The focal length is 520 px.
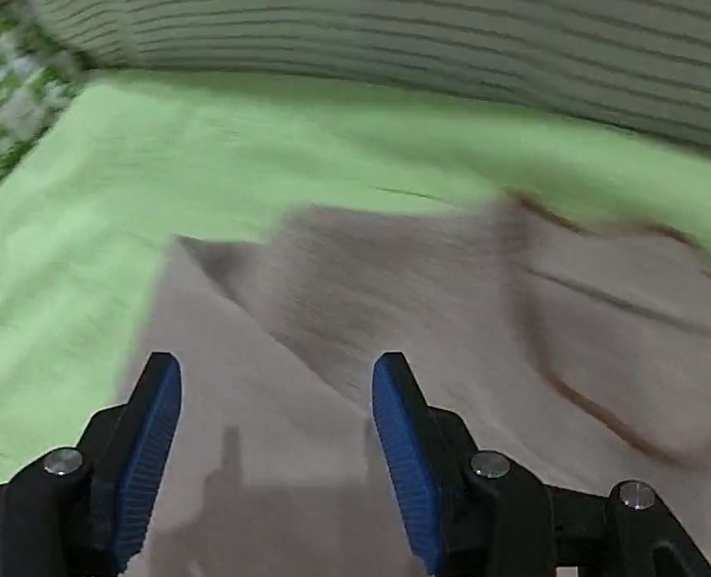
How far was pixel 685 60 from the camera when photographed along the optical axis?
0.14m

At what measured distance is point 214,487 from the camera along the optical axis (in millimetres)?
187

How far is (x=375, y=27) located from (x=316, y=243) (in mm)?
93

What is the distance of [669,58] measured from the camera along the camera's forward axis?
13.8 cm

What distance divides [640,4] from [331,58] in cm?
14.3

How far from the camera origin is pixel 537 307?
17.5cm

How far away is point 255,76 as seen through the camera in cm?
26.2

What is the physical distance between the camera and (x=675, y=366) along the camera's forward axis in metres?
0.15

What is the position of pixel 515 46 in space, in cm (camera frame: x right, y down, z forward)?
(6.2, -8.6, 16.9)

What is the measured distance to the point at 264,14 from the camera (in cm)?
21.2

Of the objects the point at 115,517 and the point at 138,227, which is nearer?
the point at 115,517

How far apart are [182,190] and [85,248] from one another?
79 millimetres

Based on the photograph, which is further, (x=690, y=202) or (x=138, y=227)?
(x=138, y=227)

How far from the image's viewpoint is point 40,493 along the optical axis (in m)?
0.06

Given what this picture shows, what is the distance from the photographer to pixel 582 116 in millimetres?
182

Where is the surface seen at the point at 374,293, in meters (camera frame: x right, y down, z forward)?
(0.008, 0.002, 0.200)

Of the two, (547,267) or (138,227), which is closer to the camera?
(547,267)

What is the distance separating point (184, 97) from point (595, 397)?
26.8 centimetres

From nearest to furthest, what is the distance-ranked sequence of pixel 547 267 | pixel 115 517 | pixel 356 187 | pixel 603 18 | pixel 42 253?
1. pixel 115 517
2. pixel 603 18
3. pixel 547 267
4. pixel 356 187
5. pixel 42 253

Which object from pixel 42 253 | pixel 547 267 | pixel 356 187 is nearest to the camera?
pixel 547 267

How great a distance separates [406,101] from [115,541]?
0.20m

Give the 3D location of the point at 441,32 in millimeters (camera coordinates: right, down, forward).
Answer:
(36, -97, 180)

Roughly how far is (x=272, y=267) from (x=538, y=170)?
0.11 meters
